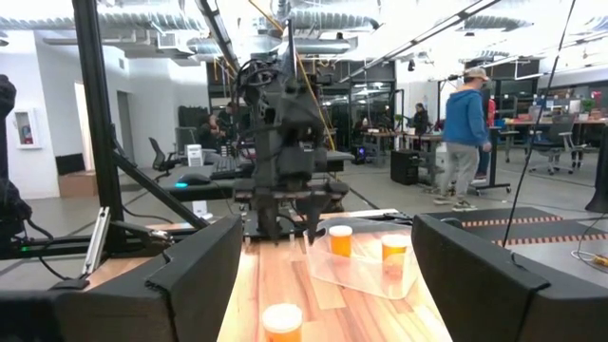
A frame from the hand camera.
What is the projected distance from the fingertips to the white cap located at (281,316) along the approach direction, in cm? Around 17.6 centimetres
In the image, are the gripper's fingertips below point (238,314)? No
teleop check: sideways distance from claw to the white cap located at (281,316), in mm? 35 millimetres left
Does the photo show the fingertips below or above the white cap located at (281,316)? Above
